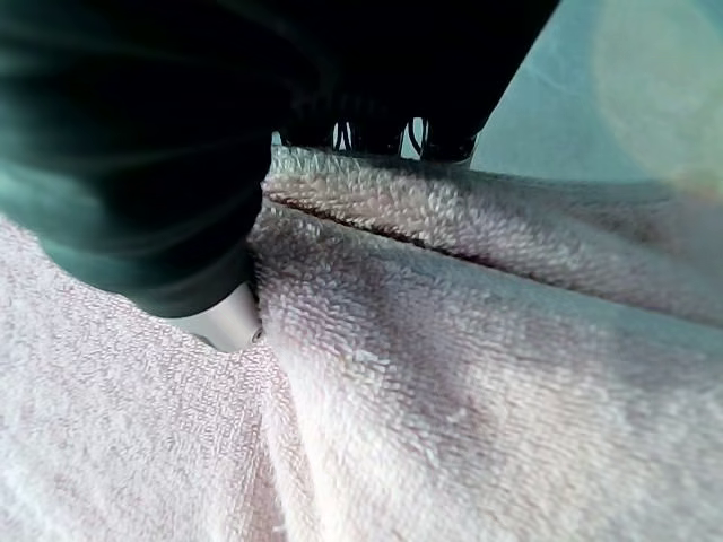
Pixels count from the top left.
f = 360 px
depth at the spot at pixel [627, 386]: 88 millimetres
the spot at pixel [311, 148] observed depth: 87 millimetres
sensor-to-spot at pixel [672, 346] distance: 88 millimetres
